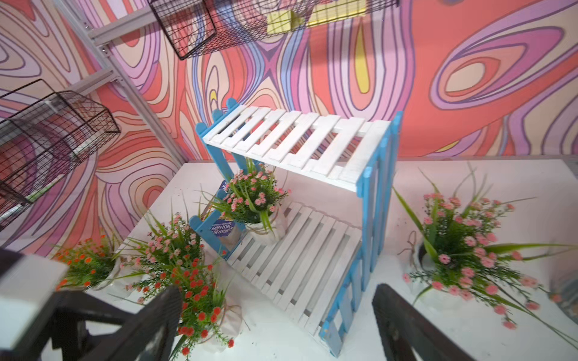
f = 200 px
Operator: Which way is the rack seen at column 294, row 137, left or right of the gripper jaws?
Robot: right
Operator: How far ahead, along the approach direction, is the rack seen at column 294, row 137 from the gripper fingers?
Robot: around 21 centimetres
